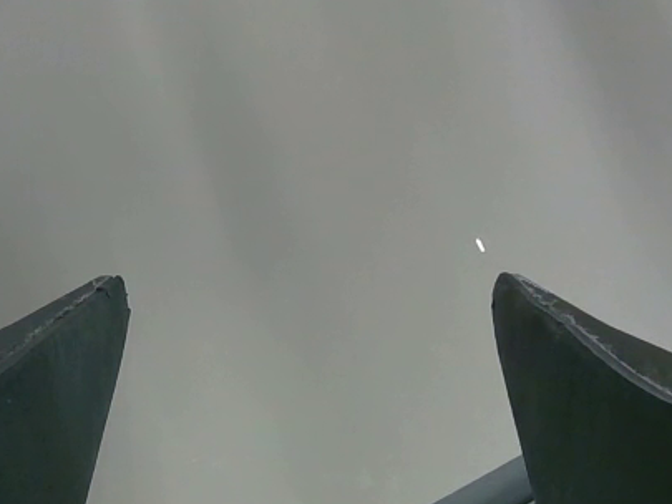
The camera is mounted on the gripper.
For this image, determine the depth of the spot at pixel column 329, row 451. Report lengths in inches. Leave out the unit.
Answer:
13.3
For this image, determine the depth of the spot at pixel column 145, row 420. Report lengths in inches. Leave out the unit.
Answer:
12.1
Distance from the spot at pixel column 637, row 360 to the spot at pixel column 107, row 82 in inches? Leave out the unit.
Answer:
10.5
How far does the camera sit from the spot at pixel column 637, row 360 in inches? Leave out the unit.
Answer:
3.8
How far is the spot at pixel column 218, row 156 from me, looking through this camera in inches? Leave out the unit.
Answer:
12.3
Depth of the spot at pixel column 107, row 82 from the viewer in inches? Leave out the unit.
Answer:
11.6
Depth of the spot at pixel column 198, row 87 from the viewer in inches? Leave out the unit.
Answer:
12.1
